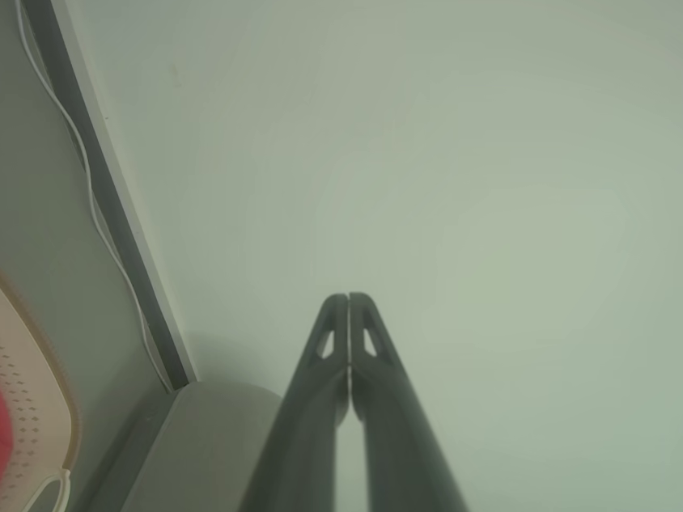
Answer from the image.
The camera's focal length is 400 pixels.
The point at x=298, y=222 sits 76.2 cm from the camera.
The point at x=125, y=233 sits 79.9 cm from the camera.
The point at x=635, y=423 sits 89.7 cm from the camera.
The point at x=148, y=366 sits 88.6 cm from the camera.
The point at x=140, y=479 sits 63.6 cm from the camera.
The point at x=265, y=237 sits 78.3 cm from the camera.
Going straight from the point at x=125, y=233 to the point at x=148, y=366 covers 30.7 cm.
